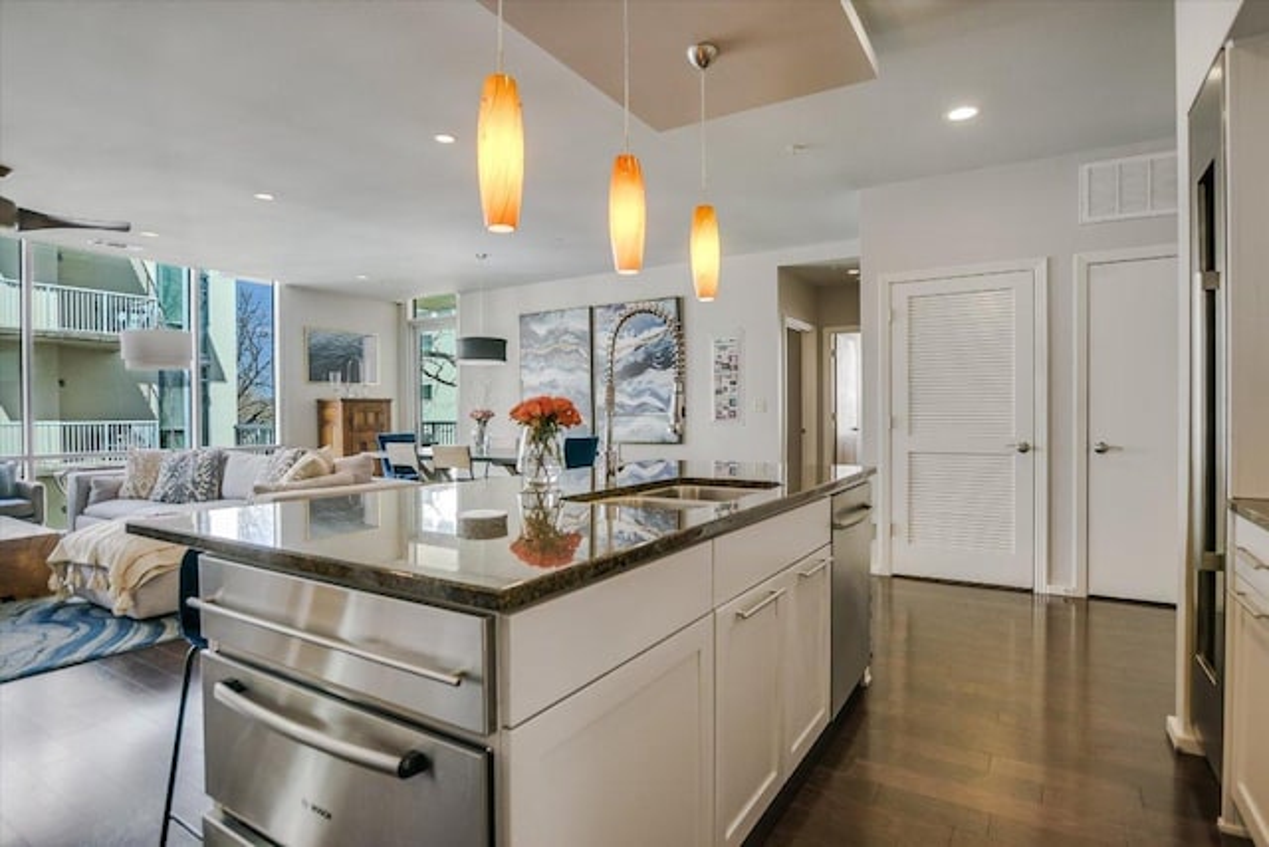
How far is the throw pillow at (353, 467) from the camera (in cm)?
491.0
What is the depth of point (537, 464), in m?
1.966
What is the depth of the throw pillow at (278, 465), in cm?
498.4
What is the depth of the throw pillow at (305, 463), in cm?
454.3
